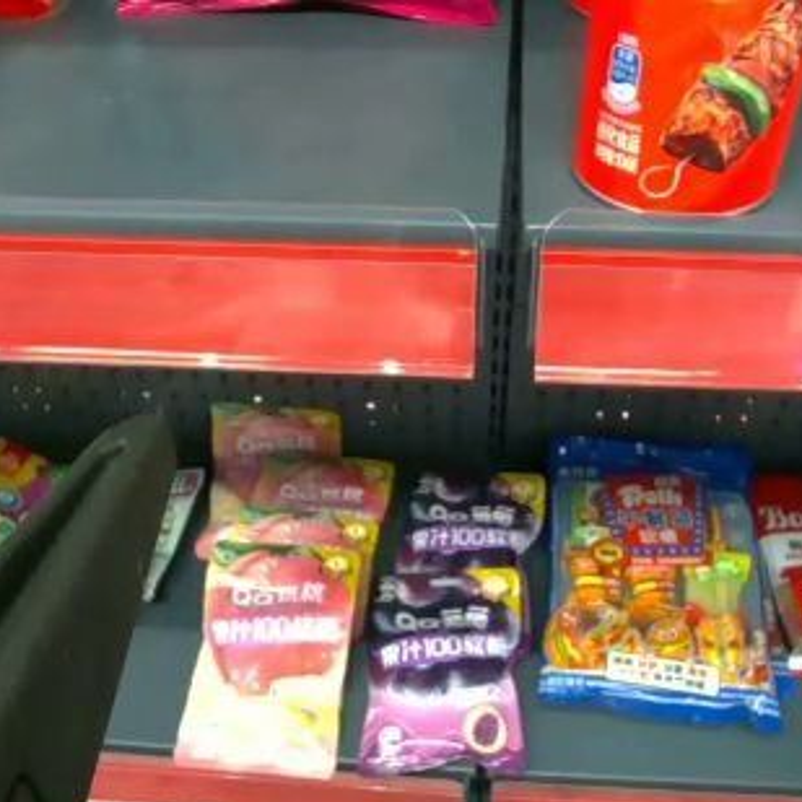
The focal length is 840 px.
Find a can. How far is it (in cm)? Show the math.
Position in the image: (696, 63)
Endpoints: (581, 98), (794, 109)
Span in pixels = sqrt((794 - 581)^2 + (109 - 98)^2) = 213 px
Real span ≈ 6.1 cm
Depth = focal length * real span / span in pixels = 840 * 6.1 / 213 = 24.1 cm
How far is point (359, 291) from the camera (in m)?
0.254
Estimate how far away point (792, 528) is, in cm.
66.0
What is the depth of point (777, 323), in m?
0.243
